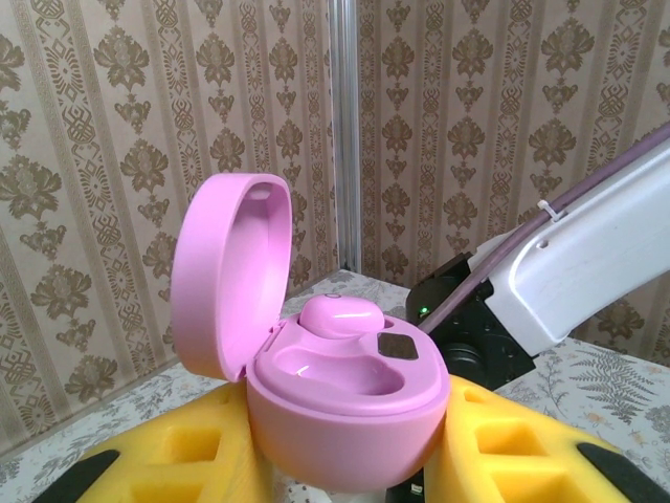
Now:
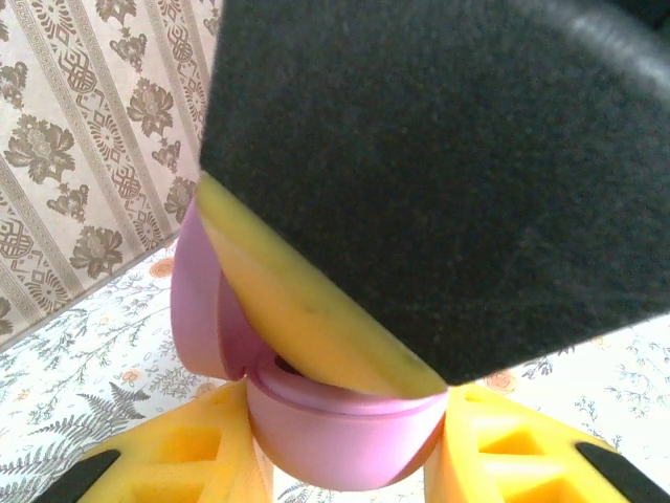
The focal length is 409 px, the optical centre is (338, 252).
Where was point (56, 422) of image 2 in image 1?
hidden
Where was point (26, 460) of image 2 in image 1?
hidden
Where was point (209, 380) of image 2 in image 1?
hidden
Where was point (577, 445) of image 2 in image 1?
on the gripper
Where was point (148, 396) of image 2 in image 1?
hidden
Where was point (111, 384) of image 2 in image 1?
hidden
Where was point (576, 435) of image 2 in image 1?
on the gripper
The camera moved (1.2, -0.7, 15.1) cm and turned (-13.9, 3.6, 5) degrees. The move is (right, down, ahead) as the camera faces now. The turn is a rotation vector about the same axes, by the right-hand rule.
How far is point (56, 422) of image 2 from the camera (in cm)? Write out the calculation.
Match in image 1: hidden, so can't triangulate
Depth by eye ≈ 34.6 cm
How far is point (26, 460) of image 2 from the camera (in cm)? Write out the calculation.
Match in image 1: hidden, so can't triangulate
Depth by eye ≈ 32.2 cm
